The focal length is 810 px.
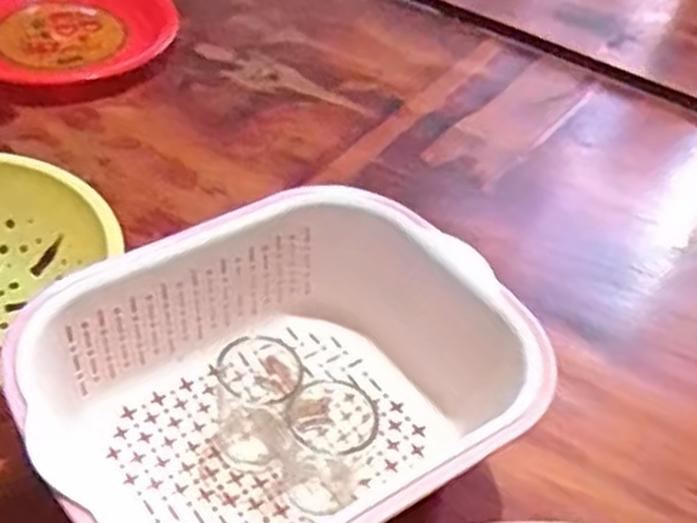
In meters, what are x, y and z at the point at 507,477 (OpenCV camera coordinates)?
(0.108, 0.152, 0.577)

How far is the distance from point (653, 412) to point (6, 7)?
31.96 inches

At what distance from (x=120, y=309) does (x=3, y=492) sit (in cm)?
14.2

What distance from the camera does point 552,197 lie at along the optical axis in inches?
32.22

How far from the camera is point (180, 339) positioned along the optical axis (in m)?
0.566

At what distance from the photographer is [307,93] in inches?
35.03

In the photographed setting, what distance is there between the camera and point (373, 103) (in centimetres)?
88.4

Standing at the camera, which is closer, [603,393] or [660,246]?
[603,393]

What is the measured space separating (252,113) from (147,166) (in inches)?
5.33

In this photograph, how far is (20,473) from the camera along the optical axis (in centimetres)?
51.0

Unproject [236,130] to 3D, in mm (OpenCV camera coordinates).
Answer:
(-118, -132, 834)

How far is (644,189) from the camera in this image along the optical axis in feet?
2.793

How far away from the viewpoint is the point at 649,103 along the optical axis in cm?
97.3

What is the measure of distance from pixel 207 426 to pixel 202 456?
2.4 centimetres

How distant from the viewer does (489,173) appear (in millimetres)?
837

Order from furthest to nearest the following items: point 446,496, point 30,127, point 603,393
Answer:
point 30,127 > point 603,393 > point 446,496

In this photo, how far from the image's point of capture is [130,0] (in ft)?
3.113

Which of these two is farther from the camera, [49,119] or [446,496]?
[49,119]

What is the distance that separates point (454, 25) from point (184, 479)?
70.1 cm

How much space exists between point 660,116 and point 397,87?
0.951ft

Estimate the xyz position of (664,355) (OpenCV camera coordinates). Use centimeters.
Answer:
(24.9, 7.7, 68.9)

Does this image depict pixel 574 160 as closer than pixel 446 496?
No

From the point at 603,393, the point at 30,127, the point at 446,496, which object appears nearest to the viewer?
the point at 446,496
